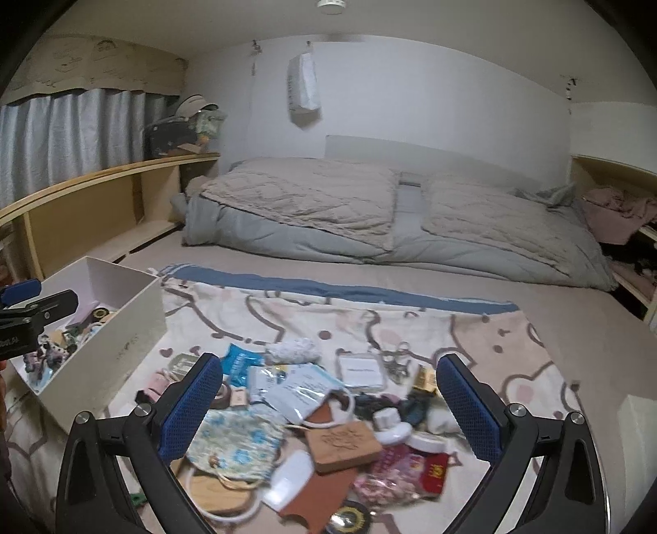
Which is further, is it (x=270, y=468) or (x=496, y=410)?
(x=270, y=468)

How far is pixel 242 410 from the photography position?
0.26 m

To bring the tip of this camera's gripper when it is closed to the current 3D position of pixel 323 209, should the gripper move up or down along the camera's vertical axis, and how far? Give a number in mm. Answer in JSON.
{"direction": "up", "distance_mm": 273}

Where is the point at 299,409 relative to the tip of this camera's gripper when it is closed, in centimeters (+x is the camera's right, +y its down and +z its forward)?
(-3.9, 11.8, 15.1)

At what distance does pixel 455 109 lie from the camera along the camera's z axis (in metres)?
0.87

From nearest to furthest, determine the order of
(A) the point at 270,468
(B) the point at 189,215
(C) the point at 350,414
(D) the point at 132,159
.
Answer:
(A) the point at 270,468 → (C) the point at 350,414 → (B) the point at 189,215 → (D) the point at 132,159

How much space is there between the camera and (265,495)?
0.19 meters

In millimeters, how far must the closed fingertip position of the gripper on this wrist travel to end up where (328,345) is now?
296

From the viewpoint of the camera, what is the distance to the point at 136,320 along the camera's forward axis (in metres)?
0.31

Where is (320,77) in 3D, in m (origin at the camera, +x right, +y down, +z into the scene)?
(-0.046, -0.936, 0.881)

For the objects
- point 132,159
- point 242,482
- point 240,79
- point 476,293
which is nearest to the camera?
point 242,482

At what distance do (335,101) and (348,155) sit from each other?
0.28 m

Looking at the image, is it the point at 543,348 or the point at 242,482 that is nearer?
the point at 242,482

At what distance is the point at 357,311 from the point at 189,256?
56.8cm

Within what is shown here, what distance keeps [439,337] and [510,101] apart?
4.148ft

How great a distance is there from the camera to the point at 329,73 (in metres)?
0.87

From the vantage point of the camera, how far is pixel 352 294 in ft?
1.78

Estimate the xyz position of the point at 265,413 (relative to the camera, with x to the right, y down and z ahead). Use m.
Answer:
(-0.079, 0.157, 0.271)

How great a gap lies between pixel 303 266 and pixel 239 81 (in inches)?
40.84

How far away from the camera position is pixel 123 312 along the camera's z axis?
0.28 meters

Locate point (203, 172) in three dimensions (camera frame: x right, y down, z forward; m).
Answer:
(-0.669, -0.586, 1.135)

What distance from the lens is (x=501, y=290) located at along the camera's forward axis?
0.66 m

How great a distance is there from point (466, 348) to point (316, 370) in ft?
0.94

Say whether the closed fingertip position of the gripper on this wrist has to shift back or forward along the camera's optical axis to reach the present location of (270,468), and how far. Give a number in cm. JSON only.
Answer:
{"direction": "forward", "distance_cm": 7.8}

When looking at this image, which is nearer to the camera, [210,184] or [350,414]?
[350,414]

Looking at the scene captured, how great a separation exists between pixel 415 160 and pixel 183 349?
3.693 feet

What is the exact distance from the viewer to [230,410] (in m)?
0.25
